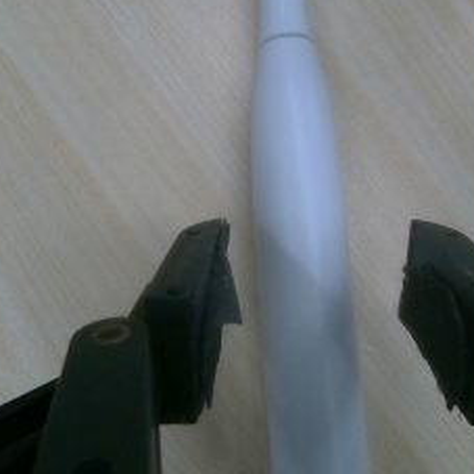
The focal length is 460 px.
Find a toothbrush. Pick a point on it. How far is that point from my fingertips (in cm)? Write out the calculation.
Where the fingertips would meet: pixel (310, 249), depth ≈ 11.2 cm
Toothbrush: pixel (310, 360), depth ≈ 11.3 cm
Forward = object depth - fingertip depth = 11.3 - 11.2 = 0.1 cm
Right of the fingertips ≈ 0.0 cm
Down from the fingertips ≈ 2.7 cm
Distance = √(forward² + right² + down²) = √(0.1² + 0.0² + 2.7²) = 2.7 cm
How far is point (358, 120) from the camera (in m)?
0.141
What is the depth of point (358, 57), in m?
0.143
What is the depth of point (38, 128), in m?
0.133
